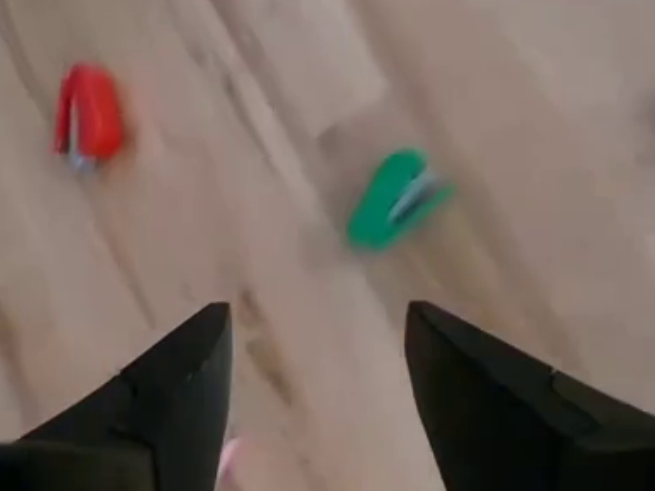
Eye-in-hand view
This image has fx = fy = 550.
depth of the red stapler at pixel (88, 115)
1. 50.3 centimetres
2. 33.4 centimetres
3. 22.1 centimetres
3
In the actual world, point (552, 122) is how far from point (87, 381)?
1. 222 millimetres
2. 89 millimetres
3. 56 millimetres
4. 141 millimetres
1
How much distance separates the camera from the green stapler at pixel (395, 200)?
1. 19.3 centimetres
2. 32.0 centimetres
1
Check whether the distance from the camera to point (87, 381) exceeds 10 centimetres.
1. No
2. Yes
2
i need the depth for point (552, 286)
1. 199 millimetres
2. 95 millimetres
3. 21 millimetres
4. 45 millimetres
1
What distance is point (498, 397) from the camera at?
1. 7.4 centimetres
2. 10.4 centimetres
1
